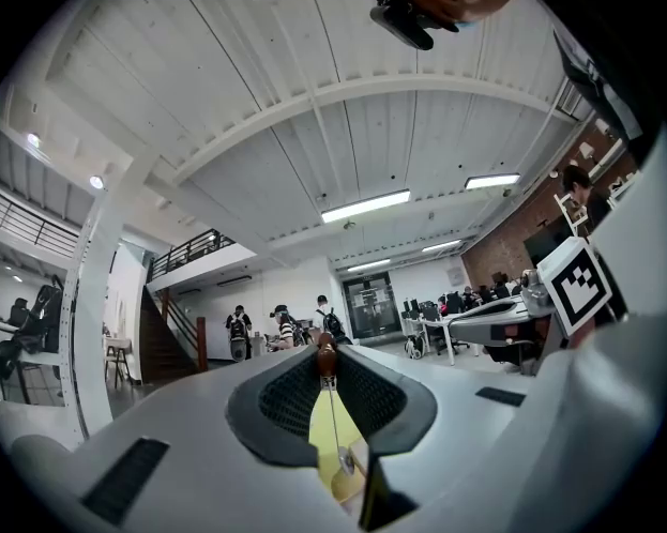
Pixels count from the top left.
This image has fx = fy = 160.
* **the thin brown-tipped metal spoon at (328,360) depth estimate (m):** 0.09
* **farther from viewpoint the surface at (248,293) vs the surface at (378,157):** surface at (248,293)
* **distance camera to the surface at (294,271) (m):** 4.20
